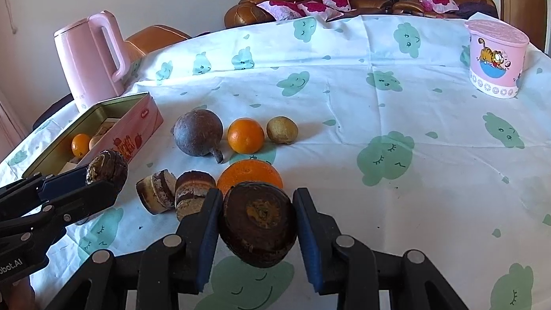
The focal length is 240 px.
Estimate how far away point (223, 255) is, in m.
0.147
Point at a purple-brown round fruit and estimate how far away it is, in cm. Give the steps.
Position in the image: (197, 133)
Edge pixels: (173, 136), (221, 136)
Apparent size = 221 - 173 = 48 px
True size ≈ 4.7 cm
Depth = focal length · true size / apparent size = 240 · 4.7 / 48 = 23.5 cm
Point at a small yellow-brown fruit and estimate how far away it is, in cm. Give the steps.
Position in the image: (282, 129)
Edge pixels: (266, 129), (298, 130)
Apparent size = √((298 - 266)² + (130 - 129)²) = 32 px
True size ≈ 2.9 cm
Depth = focal length · true size / apparent size = 240 · 2.9 / 32 = 21.8 cm
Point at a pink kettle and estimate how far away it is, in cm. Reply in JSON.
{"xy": [93, 77], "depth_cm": 45.5}
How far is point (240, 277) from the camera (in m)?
0.131
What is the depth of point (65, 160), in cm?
30.0
